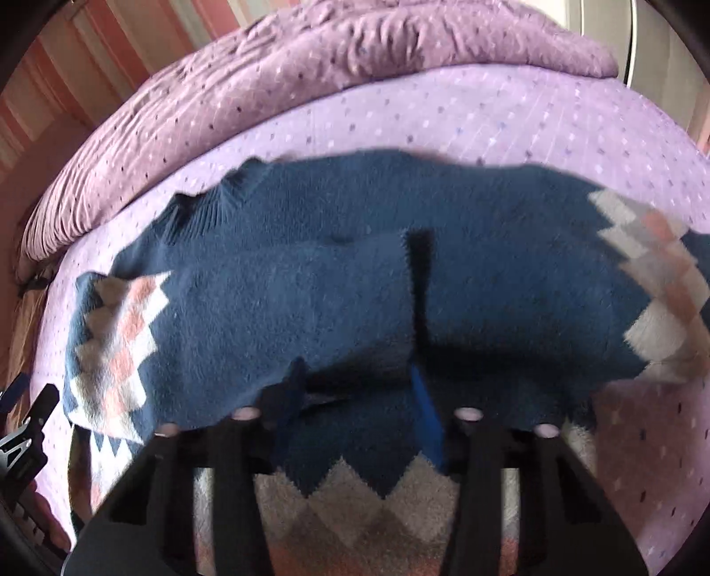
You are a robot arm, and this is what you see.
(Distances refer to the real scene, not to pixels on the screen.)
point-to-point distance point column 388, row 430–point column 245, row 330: 11.1 cm
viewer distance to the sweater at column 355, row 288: 15.5 cm
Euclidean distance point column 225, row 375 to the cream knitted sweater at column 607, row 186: no cream knitted sweater in view
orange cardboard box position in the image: not in the image
